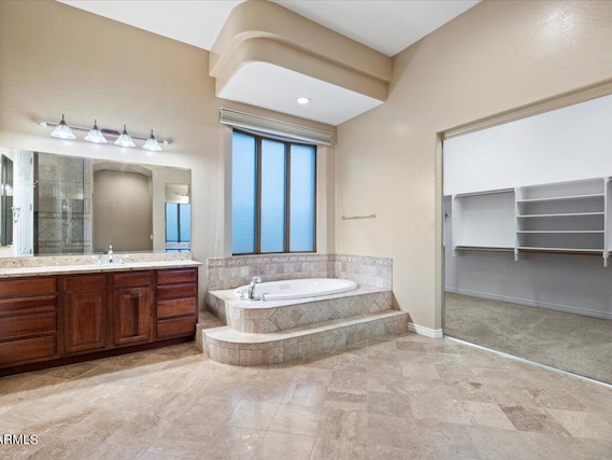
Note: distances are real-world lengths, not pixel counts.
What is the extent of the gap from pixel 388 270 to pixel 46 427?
3348 mm

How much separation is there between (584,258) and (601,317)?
2.56 feet

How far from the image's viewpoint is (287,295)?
3153mm

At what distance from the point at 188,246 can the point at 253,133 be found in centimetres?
177

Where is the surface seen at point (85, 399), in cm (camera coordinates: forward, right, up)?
(207, -152, -116)

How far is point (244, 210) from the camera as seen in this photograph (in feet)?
13.6

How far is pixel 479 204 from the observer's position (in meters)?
5.35

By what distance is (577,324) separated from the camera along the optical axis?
12.2 feet

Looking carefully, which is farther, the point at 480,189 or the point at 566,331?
the point at 480,189

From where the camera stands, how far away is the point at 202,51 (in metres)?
3.65

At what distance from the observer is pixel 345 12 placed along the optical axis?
117 inches

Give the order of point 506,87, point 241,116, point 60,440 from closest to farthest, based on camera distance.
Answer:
1. point 60,440
2. point 506,87
3. point 241,116

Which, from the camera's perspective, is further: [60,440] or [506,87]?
[506,87]

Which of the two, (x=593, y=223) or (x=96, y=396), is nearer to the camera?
(x=96, y=396)

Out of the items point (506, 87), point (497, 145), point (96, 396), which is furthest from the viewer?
point (497, 145)

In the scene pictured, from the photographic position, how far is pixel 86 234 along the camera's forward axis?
3040 mm

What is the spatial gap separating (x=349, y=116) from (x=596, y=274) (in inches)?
154

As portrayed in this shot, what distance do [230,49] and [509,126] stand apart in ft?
14.3

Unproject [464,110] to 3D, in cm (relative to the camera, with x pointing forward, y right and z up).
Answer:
(302, 157, 119)

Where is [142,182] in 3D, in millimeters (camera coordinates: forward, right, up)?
(3337, -1813, 523)

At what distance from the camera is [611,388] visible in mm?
2232

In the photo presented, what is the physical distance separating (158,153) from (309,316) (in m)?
2.45

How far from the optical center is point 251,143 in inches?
165
